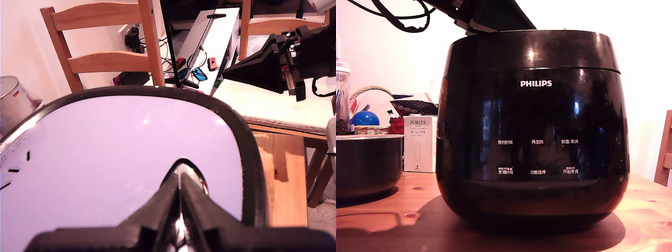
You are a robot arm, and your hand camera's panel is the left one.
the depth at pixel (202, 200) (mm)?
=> 96 mm
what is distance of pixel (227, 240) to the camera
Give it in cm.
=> 5.3 cm
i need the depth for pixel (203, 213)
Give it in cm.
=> 8.6 cm
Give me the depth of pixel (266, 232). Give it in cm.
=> 5.5 cm
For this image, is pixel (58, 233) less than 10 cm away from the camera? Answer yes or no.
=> yes
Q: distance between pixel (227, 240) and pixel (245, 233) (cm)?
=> 0.5 cm
